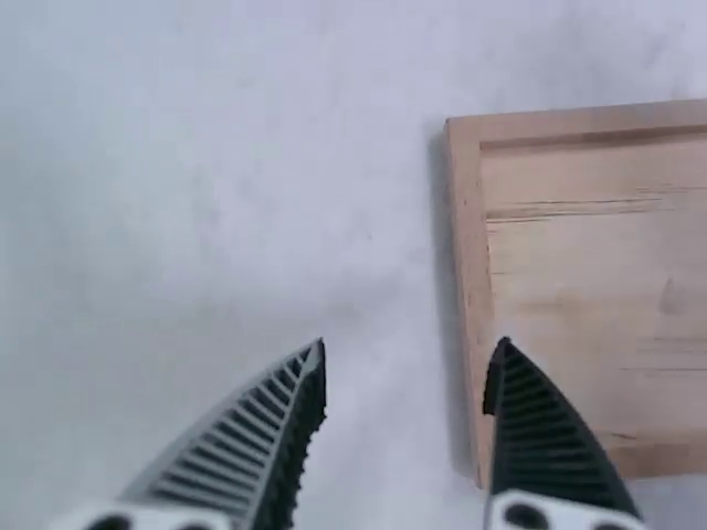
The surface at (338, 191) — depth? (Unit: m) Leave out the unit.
0.165
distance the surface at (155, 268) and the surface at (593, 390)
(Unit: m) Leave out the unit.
0.145
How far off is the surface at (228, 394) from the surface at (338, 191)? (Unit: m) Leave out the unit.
0.074
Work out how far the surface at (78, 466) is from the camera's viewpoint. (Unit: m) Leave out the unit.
0.161
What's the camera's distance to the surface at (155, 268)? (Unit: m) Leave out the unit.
0.164
